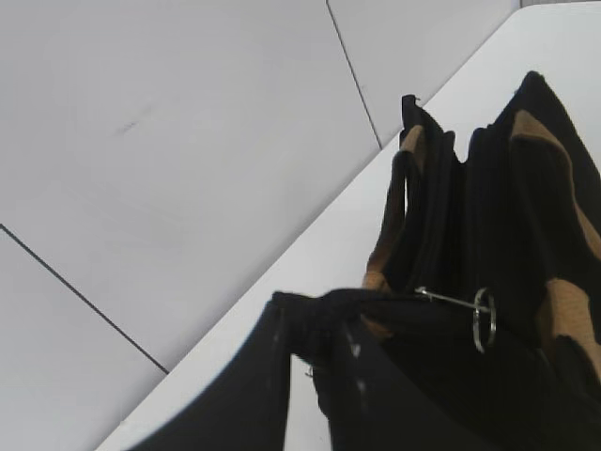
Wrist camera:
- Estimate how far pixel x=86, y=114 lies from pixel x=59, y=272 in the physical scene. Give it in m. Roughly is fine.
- 0.14 m
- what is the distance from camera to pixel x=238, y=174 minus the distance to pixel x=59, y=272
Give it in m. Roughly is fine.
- 0.09 m
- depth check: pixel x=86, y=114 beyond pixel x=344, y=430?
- yep
